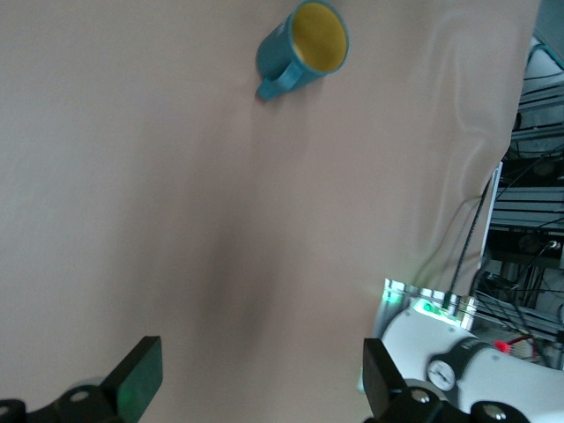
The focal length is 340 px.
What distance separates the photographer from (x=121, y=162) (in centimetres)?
37.5

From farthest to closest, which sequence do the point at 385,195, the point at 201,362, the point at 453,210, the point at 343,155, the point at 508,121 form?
the point at 508,121
the point at 453,210
the point at 385,195
the point at 343,155
the point at 201,362

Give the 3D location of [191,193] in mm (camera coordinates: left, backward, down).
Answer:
(113, -415, -27)

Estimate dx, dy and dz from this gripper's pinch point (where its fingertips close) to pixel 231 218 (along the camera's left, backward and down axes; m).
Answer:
(0.059, -0.277, -0.057)

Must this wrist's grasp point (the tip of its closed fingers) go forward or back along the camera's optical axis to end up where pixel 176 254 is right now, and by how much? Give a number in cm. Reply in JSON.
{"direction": "forward", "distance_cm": 24.7}

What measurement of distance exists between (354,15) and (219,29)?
0.732ft

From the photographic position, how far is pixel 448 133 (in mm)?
641

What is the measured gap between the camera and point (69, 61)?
346 millimetres

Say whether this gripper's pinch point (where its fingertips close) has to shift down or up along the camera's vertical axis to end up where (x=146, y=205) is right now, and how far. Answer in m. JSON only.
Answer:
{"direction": "up", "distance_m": 0.073}

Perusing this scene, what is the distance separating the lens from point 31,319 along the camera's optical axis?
1.132 feet

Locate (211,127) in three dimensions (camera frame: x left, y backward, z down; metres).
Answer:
(0.091, -0.421, -0.108)

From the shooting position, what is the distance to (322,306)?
52.3 centimetres

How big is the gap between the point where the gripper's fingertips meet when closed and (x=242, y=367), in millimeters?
336

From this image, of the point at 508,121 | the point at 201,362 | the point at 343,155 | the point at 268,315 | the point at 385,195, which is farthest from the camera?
the point at 508,121

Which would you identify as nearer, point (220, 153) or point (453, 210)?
point (220, 153)

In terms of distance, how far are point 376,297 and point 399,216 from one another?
0.475 feet

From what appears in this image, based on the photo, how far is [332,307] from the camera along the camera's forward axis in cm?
53.2

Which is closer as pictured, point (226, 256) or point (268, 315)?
point (226, 256)

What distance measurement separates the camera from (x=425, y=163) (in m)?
0.615

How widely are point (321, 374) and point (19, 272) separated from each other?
42.1 centimetres

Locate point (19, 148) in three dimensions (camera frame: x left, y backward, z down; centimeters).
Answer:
(25.9, -33.1, -6.5)

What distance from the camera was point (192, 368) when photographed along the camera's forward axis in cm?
43.0

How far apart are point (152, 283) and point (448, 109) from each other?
0.589 m

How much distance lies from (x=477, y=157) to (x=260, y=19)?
0.510 metres

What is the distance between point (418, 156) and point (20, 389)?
633 mm

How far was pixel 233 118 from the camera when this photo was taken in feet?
1.425

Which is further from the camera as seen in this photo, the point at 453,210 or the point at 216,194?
the point at 453,210
